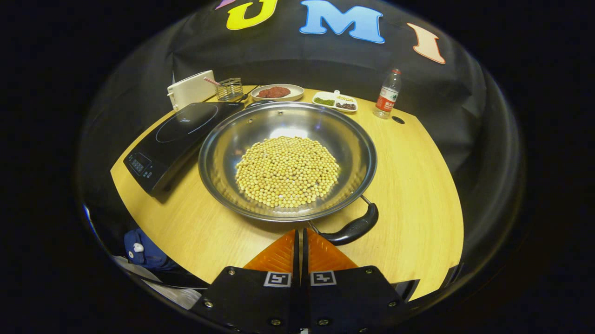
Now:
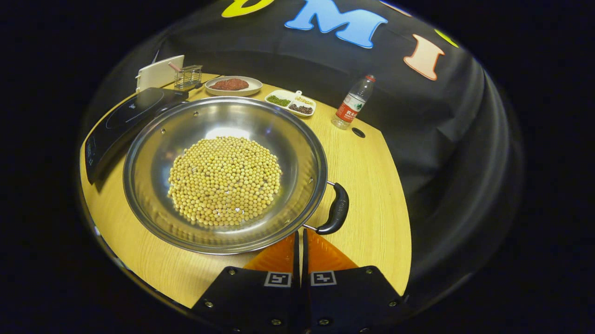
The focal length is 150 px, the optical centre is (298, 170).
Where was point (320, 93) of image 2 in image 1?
[355, 89]
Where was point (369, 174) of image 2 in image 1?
[417, 154]
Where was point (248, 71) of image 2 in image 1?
[282, 79]
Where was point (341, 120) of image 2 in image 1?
[382, 111]
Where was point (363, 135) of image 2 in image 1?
[403, 122]
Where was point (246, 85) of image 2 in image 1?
[288, 91]
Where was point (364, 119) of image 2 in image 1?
[400, 108]
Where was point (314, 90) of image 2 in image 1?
[349, 88]
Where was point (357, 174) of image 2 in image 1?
[409, 155]
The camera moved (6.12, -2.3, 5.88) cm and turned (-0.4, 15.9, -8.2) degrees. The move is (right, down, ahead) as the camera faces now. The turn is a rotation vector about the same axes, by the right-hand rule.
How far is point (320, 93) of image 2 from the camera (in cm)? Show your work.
Match in image 1: (355, 89)
Lens distortion: too large to triangulate
Estimated depth ≈ 53.2 cm
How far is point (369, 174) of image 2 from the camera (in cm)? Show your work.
Match in image 1: (417, 154)
Lens distortion: too large to triangulate
Estimated depth ≈ 33.6 cm
